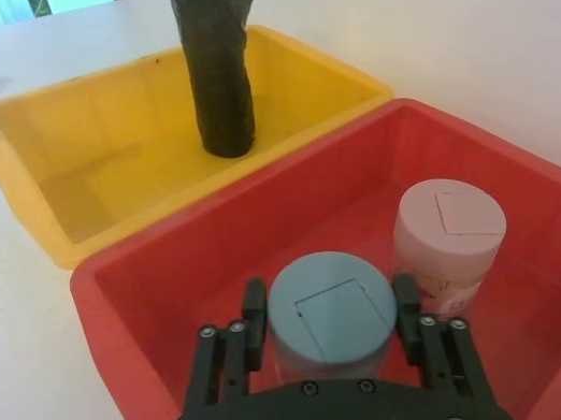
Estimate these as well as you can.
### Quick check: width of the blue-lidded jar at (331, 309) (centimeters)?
4.9 centimeters wide.

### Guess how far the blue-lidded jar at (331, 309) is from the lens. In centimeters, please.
Roughly 16.1 centimeters from the viewpoint.

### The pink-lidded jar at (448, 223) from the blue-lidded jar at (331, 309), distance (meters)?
I get 0.070 meters.

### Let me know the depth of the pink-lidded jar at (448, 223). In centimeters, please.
19.2 centimeters.

